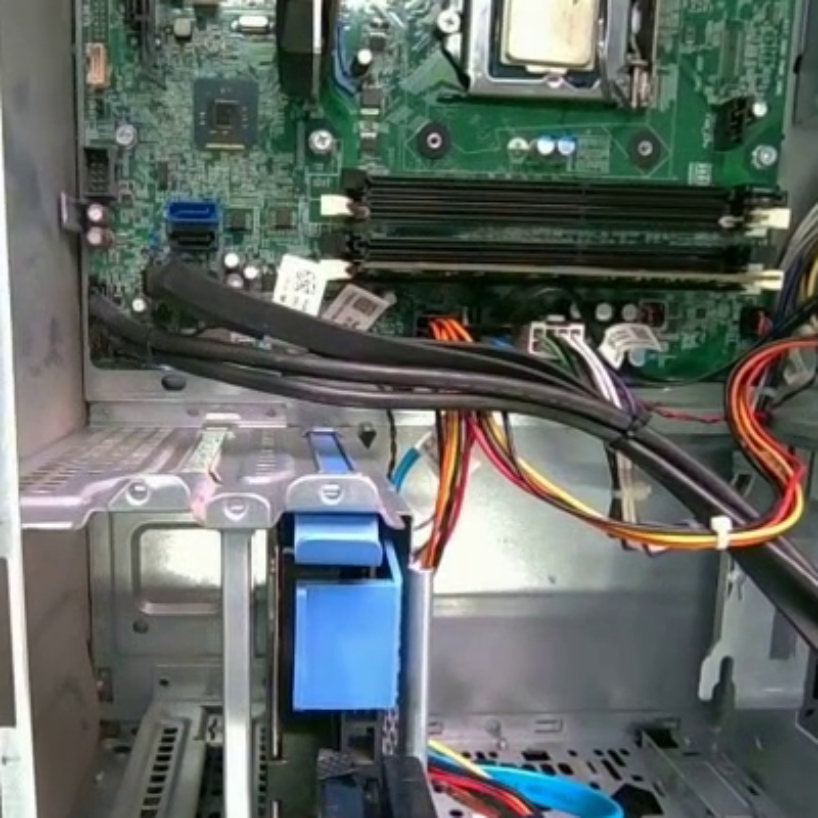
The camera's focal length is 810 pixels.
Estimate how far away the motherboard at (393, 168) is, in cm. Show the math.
True span ≈ 24.2 cm
Edge pixels: (82, 168), (778, 168)
Span in pixels = 778 - 82 = 696 px
Distance = focal length * true span / span in pixels = 810 * 24.2 / 696 = 28.2 cm
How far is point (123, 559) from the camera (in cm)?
31.0
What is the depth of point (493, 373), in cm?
23.0
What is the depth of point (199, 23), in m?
0.267
